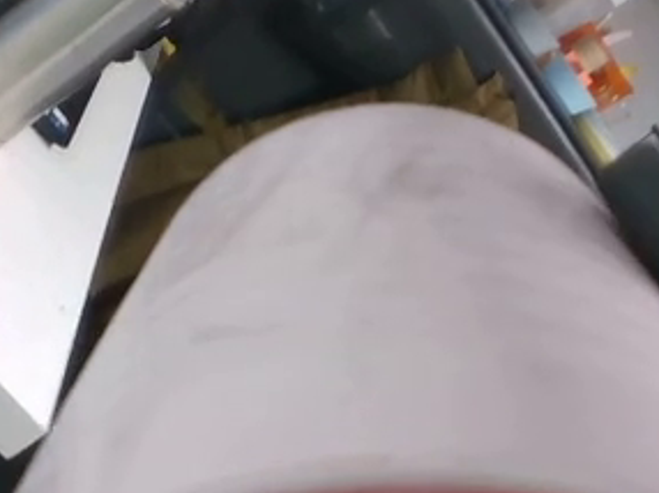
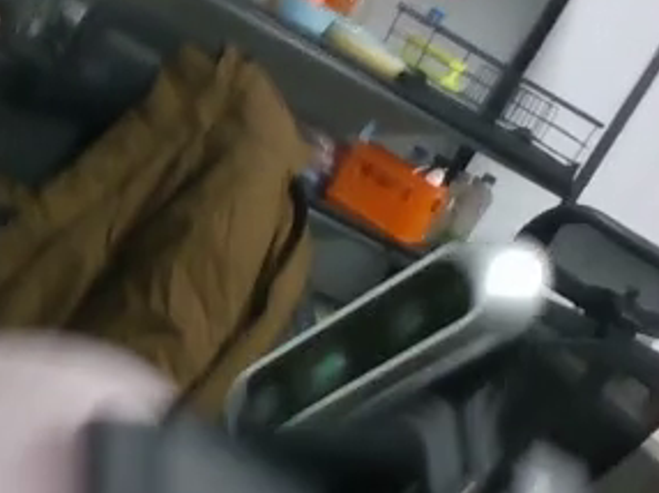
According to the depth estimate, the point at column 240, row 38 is 8.6 ft from the camera.
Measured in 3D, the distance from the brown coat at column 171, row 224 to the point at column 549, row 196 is 4.9 ft.
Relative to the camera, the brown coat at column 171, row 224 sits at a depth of 6.0 ft.
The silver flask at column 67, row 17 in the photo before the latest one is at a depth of 3.4 ft.
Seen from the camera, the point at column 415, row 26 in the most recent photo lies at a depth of 9.5 ft.
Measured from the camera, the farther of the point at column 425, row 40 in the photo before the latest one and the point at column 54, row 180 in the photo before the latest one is the point at column 425, row 40 in the photo before the latest one.
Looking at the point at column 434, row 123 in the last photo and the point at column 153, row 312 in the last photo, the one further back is the point at column 434, row 123 in the last photo.
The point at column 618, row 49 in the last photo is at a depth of 10.4 ft.
